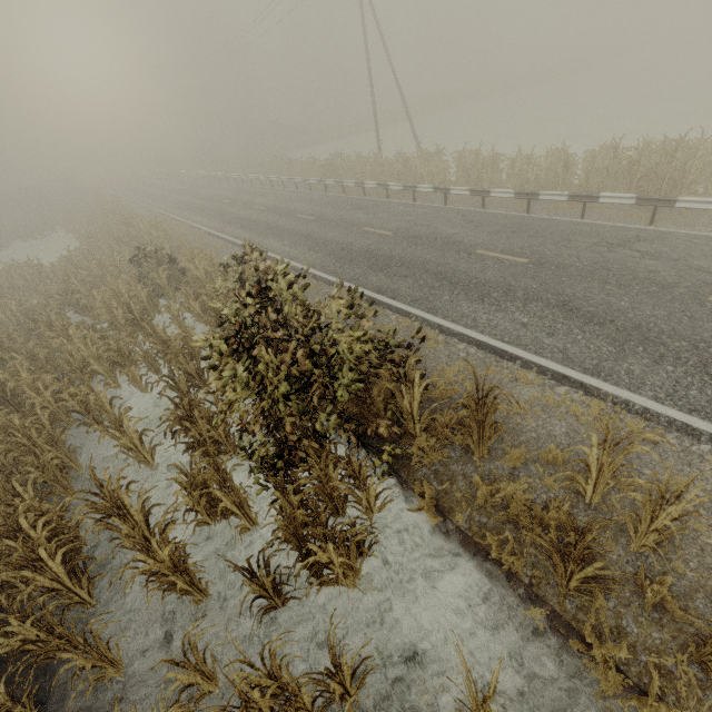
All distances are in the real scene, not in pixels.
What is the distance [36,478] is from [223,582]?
5939 millimetres

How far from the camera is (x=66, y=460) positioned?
25.9 feet

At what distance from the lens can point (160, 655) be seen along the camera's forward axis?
506 cm

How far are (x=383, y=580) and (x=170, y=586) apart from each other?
126 inches

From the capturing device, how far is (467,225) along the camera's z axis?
13.6 metres

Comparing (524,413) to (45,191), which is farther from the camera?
(45,191)

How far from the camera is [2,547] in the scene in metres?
5.35

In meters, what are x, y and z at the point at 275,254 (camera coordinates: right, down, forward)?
(-3.59, -4.53, 15.84)

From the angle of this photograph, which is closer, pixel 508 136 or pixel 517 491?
pixel 517 491

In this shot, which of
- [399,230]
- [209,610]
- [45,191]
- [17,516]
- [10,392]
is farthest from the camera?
[45,191]

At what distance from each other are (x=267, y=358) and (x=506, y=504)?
418 centimetres

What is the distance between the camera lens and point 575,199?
39.7 feet

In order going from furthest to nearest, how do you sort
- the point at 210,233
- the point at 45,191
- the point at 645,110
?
1. the point at 45,191
2. the point at 645,110
3. the point at 210,233

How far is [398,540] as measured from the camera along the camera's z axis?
5.74m

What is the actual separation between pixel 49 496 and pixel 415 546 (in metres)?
7.95

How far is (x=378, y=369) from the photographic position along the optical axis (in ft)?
18.9

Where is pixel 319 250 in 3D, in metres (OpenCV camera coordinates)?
(-1.51, -4.38, 14.84)

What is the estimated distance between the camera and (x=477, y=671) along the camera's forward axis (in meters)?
4.33

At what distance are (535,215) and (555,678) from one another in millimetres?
13590

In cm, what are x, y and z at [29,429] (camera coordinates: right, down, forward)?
(-713, 162, 778)

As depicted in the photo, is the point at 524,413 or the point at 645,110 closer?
the point at 524,413
